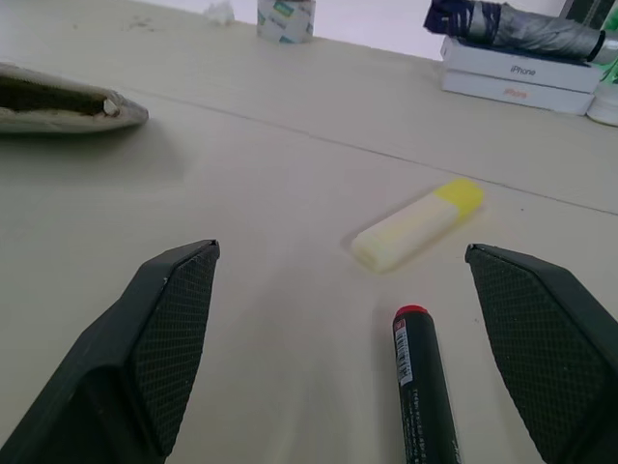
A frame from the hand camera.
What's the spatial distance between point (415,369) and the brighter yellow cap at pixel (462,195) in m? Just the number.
0.144
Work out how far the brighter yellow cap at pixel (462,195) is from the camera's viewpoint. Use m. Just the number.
0.247
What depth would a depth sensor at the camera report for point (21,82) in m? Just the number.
0.231
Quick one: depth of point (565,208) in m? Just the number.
0.277
